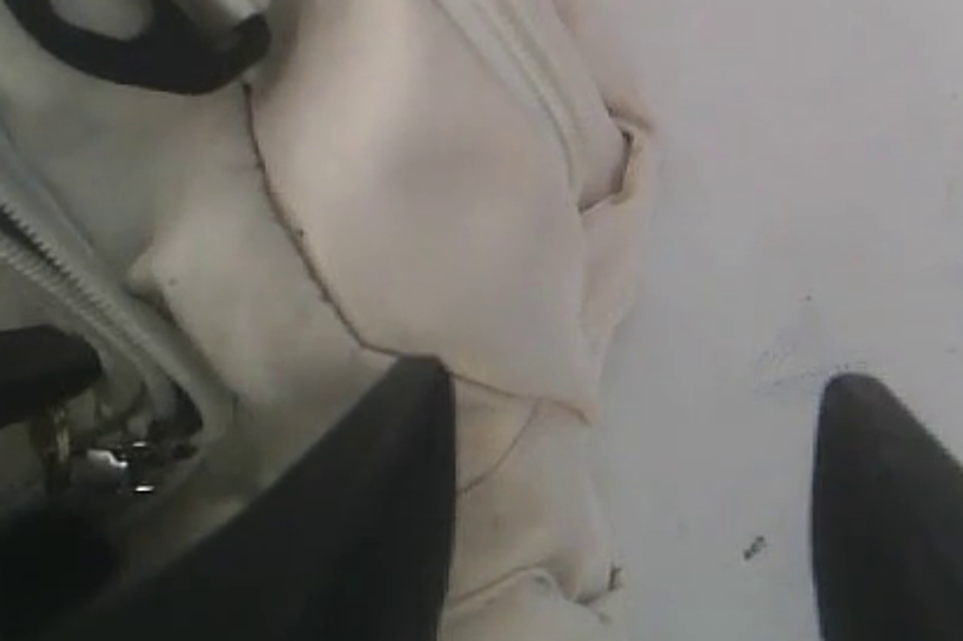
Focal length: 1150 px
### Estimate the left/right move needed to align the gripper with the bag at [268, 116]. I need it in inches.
left by 2.2 inches

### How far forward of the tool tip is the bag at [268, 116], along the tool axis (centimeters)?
7.1 centimeters

